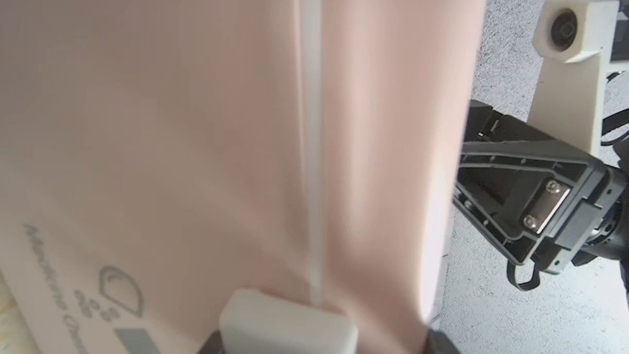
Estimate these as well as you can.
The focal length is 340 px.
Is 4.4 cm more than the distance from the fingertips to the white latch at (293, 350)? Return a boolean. True
